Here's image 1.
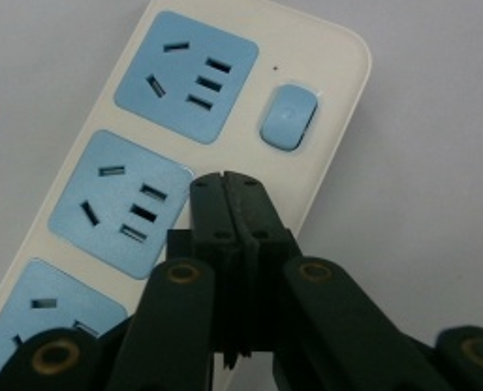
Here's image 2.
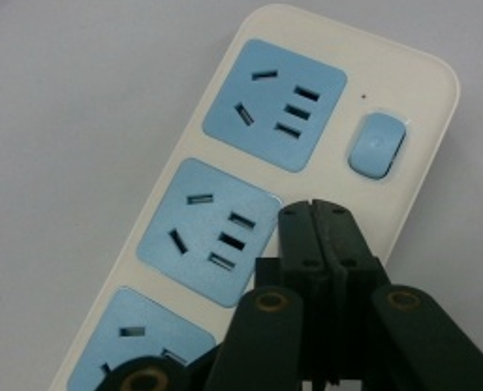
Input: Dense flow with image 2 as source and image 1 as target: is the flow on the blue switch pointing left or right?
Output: left
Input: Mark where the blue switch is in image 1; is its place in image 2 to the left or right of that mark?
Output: right
